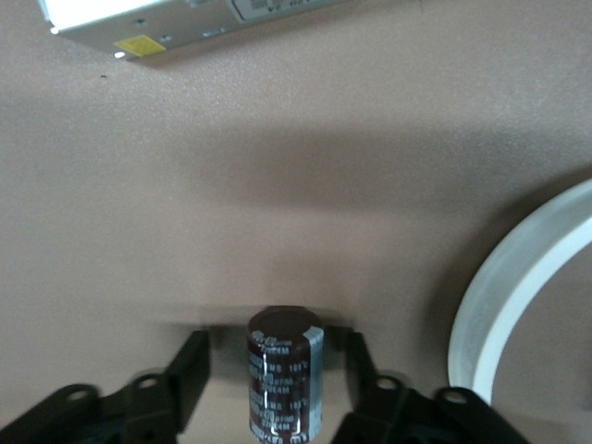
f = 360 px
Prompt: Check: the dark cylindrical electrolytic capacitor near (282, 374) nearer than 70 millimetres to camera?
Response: no

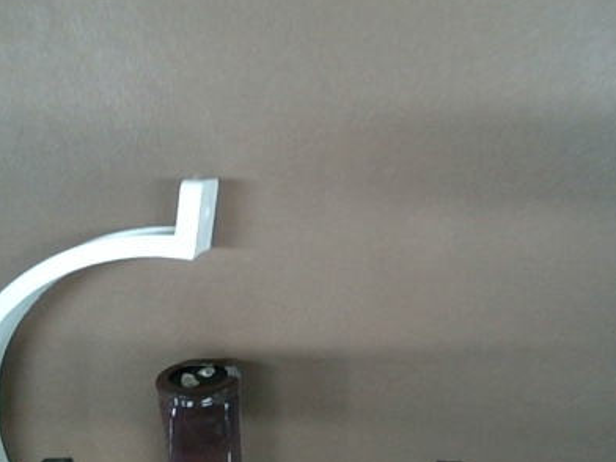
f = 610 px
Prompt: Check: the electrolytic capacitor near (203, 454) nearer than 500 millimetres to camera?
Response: yes

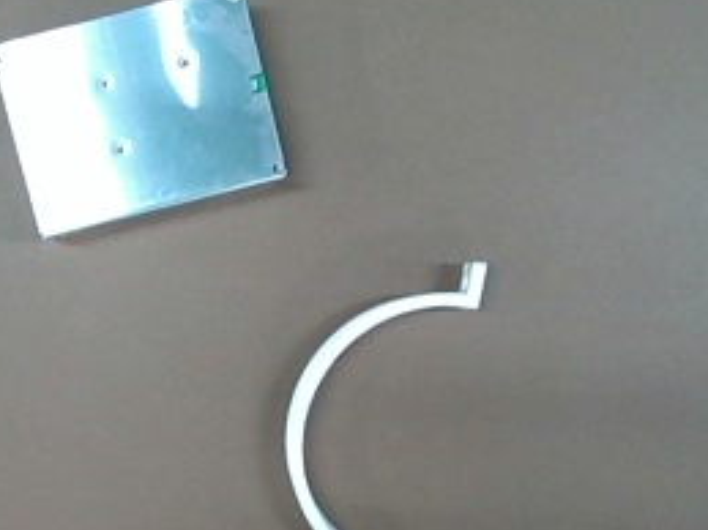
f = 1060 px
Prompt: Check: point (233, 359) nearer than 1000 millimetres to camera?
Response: yes

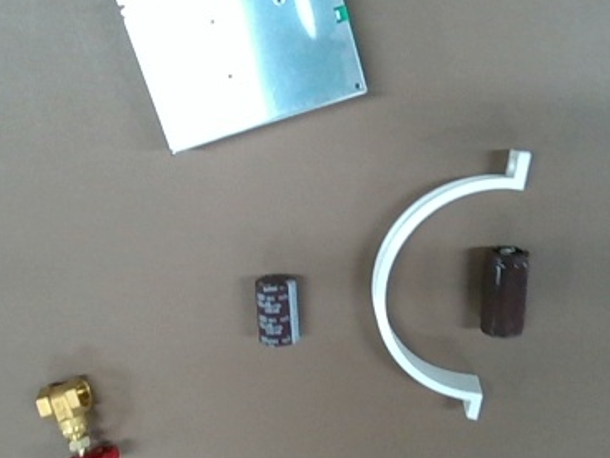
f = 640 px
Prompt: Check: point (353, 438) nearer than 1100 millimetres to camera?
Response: yes

